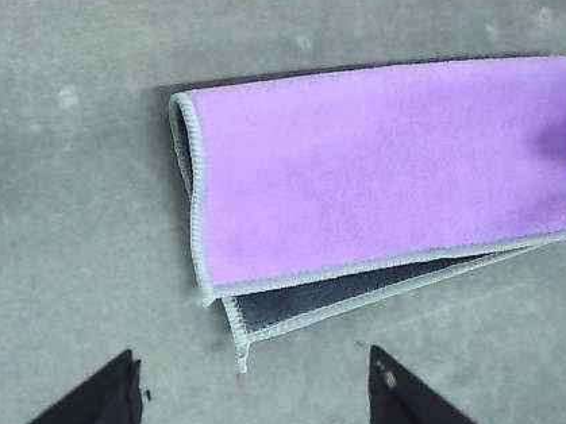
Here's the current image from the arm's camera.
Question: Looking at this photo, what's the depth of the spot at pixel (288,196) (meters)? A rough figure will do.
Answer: About 0.30 meters

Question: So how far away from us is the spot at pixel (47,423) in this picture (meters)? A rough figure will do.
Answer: About 0.09 meters

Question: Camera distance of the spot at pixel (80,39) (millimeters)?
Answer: About 282 millimeters

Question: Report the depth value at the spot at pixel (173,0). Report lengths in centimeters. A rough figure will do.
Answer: About 30 centimeters

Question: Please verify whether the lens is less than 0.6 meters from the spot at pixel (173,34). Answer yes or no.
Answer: Yes

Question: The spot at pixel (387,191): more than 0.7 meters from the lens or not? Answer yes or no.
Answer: No

